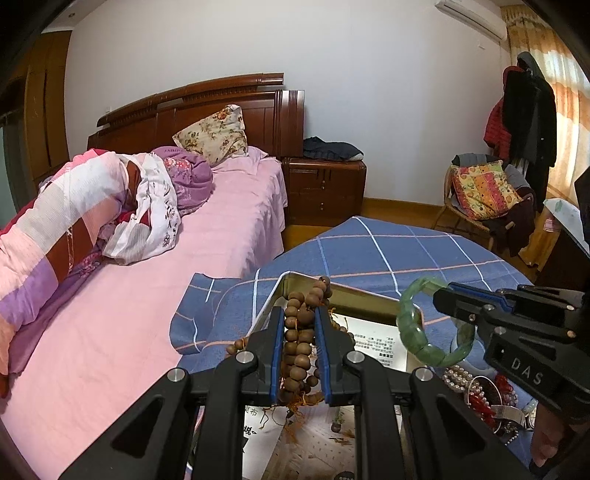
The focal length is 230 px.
Could you estimate how far the shallow metal tin near (365, 295) is from the camera? Answer in inches. Tell me briefly.
About 8.5 inches.
Report the depth value at the spot at pixel (381, 336). Answer in inches. Tell me briefly.
8.5 inches or so.
Give the depth of the spot at pixel (447, 248) relative to the camera. Answer in inches. Answer in a sentence.
The depth is 13.8 inches.
What is the distance between the camera and the spot at pixel (218, 254)? Answer in inches. Tell me briefly.
Approximately 22.9 inches.
